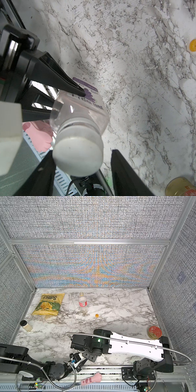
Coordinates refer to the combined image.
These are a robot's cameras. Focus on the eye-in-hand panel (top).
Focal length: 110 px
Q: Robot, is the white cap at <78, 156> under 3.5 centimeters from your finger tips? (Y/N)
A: Y.
